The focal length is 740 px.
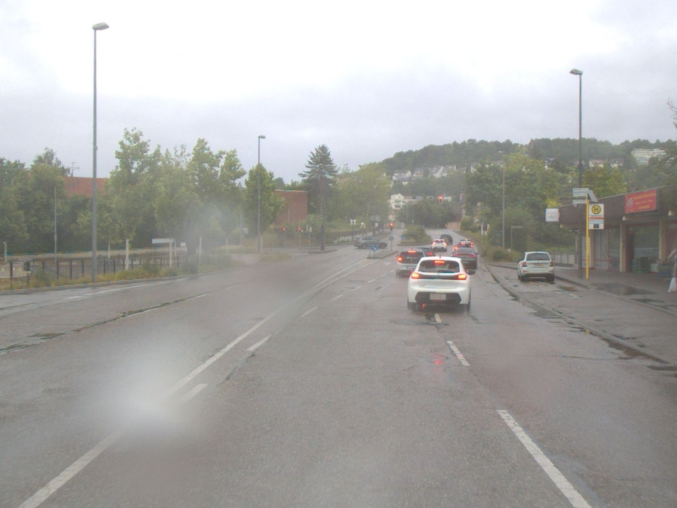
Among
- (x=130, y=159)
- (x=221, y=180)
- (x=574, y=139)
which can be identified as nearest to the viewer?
(x=130, y=159)

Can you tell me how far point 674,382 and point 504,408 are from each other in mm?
3380

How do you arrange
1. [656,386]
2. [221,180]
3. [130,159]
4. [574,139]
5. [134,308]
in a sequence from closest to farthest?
1. [656,386]
2. [134,308]
3. [130,159]
4. [574,139]
5. [221,180]

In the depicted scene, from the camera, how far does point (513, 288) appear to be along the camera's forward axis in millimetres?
30596

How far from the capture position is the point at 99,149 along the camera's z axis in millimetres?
30201

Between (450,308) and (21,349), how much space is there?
1186 cm

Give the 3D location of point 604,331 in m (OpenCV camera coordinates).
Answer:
(5.54, 1.53, 15.21)

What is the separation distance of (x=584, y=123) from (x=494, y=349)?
28090 millimetres

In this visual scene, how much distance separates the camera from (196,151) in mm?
44300

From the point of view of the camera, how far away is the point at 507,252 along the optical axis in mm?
64443

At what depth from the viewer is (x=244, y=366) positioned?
9786 mm

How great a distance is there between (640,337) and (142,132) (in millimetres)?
26086

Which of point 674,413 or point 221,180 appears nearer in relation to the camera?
point 674,413

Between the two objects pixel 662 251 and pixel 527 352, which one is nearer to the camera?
pixel 527 352

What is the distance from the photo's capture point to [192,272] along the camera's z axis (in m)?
37.6

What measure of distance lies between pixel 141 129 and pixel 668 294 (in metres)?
23.4

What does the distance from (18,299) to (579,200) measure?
88.6ft

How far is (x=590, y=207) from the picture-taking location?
1419 inches

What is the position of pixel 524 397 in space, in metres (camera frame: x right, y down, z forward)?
(2.06, 1.51, 8.11)

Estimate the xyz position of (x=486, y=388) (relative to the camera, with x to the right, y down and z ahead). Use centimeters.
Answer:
(171, 148, 847)

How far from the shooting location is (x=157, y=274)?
1375 inches

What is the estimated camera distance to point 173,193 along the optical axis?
39480 millimetres

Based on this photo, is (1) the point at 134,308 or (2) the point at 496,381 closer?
(2) the point at 496,381
